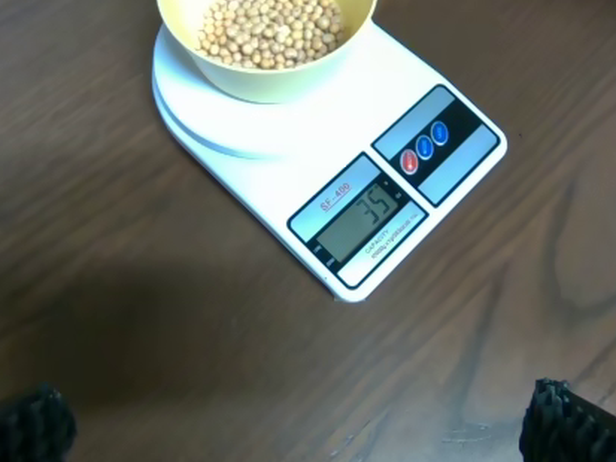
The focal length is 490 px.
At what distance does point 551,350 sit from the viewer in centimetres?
27.6

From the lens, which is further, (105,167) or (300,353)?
(105,167)

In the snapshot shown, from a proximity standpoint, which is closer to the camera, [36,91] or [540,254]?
[540,254]

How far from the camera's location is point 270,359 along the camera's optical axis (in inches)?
10.57

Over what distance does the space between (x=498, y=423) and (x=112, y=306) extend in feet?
0.74

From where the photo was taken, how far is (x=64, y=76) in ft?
1.10

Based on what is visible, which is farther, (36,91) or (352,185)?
(36,91)

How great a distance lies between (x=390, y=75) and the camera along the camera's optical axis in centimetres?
31.4

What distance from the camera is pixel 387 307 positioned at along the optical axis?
11.09 inches

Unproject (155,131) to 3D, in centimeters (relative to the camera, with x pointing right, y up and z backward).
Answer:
(-10.1, 6.5, -32.1)

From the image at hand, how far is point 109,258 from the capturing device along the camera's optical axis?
28.7cm

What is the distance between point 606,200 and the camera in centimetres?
31.3

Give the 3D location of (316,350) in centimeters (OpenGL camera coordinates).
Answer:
(0.5, -6.8, -27.1)

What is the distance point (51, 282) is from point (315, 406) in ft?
0.55

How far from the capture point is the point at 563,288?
0.952 feet

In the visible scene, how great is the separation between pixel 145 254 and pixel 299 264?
9.2 centimetres

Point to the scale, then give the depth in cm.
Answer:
(410, 200), 29.0 cm

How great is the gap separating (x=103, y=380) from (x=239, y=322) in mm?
80
